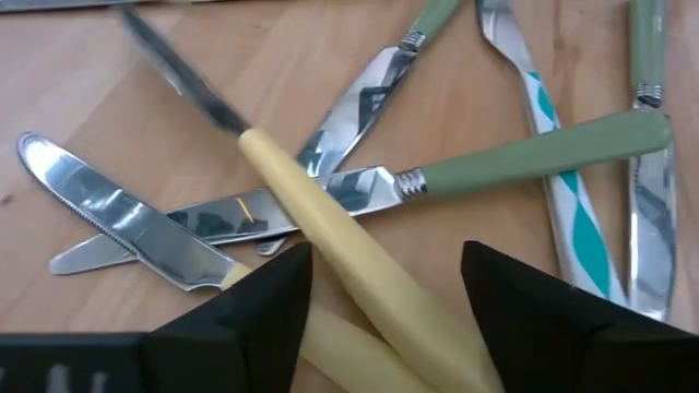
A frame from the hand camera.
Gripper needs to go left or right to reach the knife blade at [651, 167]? Right
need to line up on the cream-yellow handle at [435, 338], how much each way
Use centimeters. Right: 1.1 cm; down: 0.9 cm
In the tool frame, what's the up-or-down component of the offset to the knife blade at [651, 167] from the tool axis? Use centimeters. Up: 2.0 cm
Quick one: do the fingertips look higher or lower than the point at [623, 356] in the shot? Higher
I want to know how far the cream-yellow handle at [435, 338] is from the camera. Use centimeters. 9.0 cm
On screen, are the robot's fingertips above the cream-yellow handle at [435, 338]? Yes
